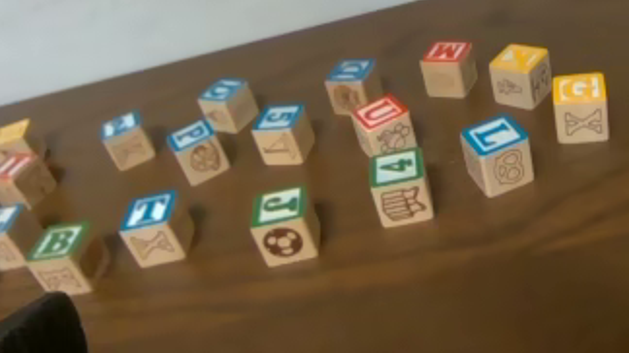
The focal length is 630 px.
1. If you widened the canvas to add room next to the cube at (x=286, y=222) on the side away from the block at (x=494, y=140), which edge would you extend, left or right?
left
2. To come at the block at (x=494, y=140) from its side facing the gripper, should you approach it from its right or left, in the camera's view?
left
